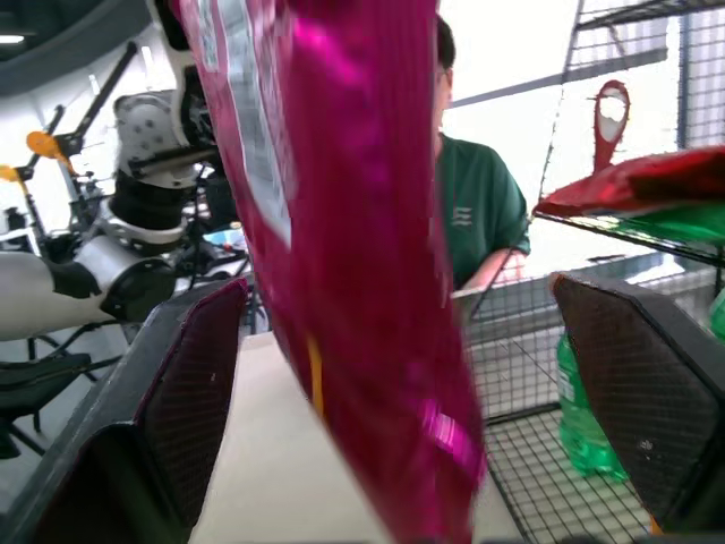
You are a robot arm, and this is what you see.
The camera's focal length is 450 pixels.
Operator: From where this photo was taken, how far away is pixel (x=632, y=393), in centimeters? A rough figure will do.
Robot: 7 cm
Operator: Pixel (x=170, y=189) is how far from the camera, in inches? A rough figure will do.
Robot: 14 in
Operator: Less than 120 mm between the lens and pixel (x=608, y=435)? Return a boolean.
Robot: True
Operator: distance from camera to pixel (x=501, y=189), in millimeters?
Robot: 935 mm
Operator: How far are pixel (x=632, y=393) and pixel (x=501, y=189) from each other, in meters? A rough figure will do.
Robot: 0.92 m
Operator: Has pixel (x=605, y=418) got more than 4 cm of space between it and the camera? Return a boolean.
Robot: True
